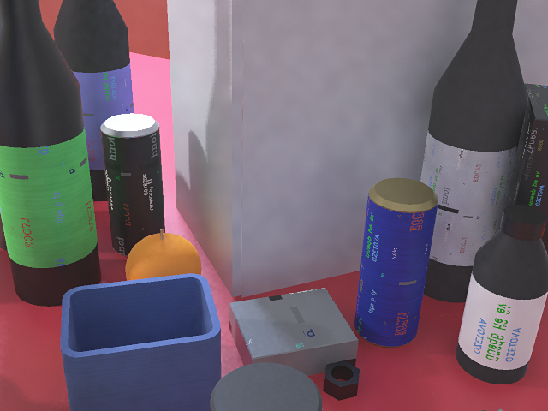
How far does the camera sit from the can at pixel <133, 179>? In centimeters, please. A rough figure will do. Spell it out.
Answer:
Sixty-one centimetres
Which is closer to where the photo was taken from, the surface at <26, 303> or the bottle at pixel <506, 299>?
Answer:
The bottle at pixel <506, 299>
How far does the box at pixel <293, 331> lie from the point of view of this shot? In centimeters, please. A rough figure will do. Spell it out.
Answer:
Fifty-one centimetres
